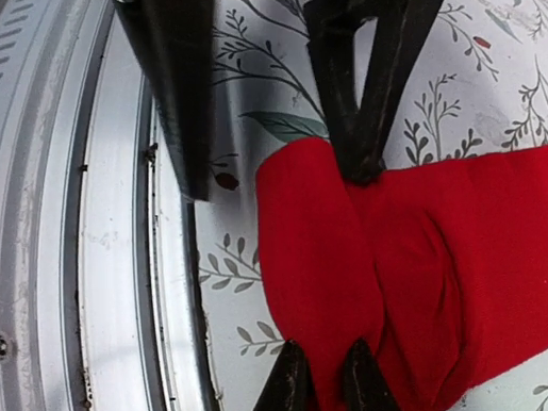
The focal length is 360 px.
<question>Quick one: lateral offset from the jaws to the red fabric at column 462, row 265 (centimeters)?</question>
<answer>4.8cm right</answer>
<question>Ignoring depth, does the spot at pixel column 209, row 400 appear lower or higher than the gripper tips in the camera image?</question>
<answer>lower</answer>
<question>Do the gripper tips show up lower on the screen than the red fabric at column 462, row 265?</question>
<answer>yes</answer>
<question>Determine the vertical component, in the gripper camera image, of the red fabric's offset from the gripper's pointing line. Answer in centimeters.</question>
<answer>0.7cm up</answer>
